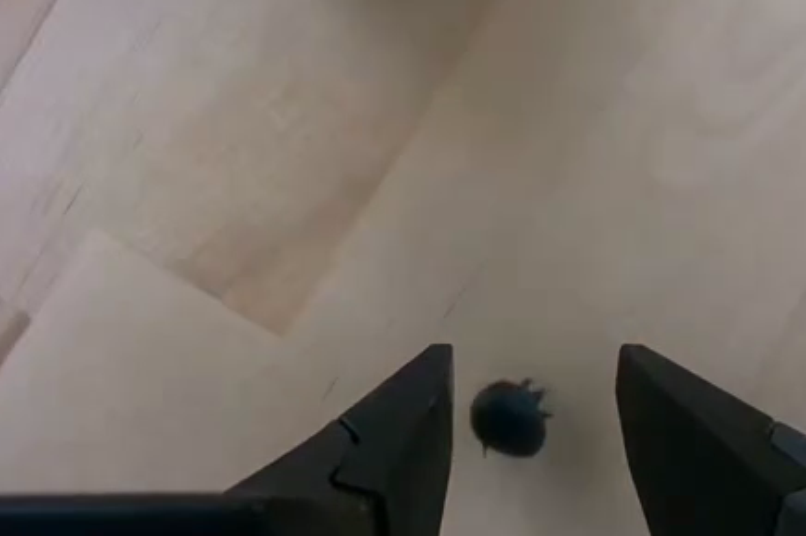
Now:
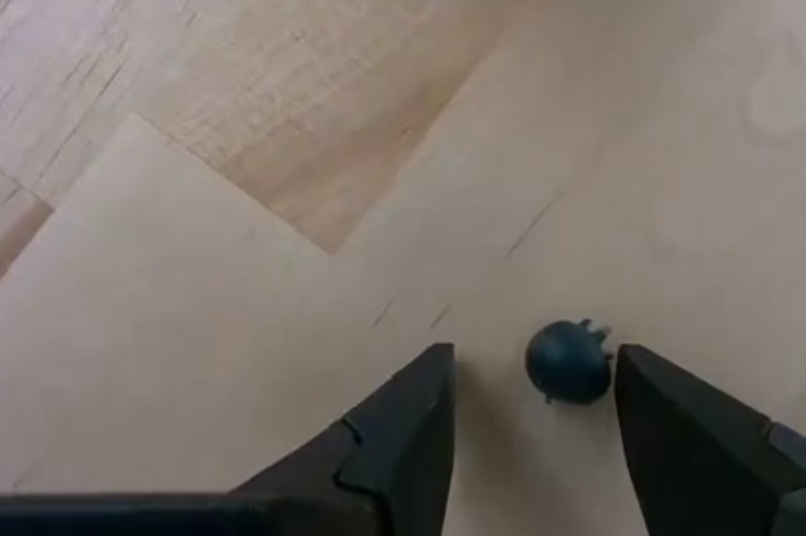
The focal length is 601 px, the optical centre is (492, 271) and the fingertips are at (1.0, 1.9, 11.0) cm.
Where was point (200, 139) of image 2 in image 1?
[155, 244]
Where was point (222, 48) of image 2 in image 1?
[168, 163]
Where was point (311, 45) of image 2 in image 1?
[245, 153]
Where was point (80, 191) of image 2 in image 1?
[54, 299]
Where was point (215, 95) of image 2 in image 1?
[165, 204]
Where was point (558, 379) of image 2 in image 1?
[502, 434]
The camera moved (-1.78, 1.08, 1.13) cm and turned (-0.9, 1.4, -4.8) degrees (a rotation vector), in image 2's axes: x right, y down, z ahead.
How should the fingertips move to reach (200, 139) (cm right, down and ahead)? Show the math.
Same point in image 1: (155, 244)
Lens distortion: small
Corrected for the turn = (155, 244) rotated by (0.9, -1.4, 4.8) degrees = (139, 205)
Disparity in y = 205 - 139 = 66 px
Pixels from centre = 205 - 271 = -66 px
Depth = (focal length × move down - pixels from centre × move ahead) / disparity = (601 × 1.08 - (-66) × 1.13) / 66 = (649.08 - (-74.58)) / 66 = 723.66 / 66 = 11.0 cm
Right of the camera = (x - centre x) × depth / focal length = (200 - 492) × 11.0 / 601 = -5.3 cm
Down from the camera = (y - centre y) × depth / focal length = (139 - 271) × 11.0 / 601 = -2.4 cm
Offset = (right, down, depth) - fingertips = (-5.3, -2.4, 11.0) - (1.0, 1.9, 11.0) = (-6.3, -4.3, 0.0) cm
Would closing now pinch that exact spot? no
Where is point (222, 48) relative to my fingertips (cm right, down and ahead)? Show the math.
Same point in image 1: (168, 163)
Lens distortion: small
Corrected for the turn = (168, 163) rotated by (0.9, -1.4, 4.8) degrees = (158, 124)
Disparity in y = 124 - 48 = 76 px
Pixels from centre = 124 - 271 = -147 px
Depth = (focal length × move down - pixels from centre × move ahead) / disparity = (601 × 1.08 - (-147) × 1.13) / 76 = (649.08 - (-166.11)) / 76 = 815.19 / 76 = 10.7 cm
Right of the camera = (x - centre x) × depth / focal length = (222 - 492) × 10.7 / 601 = -4.8 cm
Down from the camera = (y - centre y) × depth / focal length = (48 - 271) × 10.7 / 601 = -4.0 cm
Offset = (right, down, depth) - fingertips = (-4.8, -4.0, 10.7) - (1.0, 1.9, 11.0) = (-5.8, -5.9, -0.3) cm
Would closing now pinch that exact spot? no
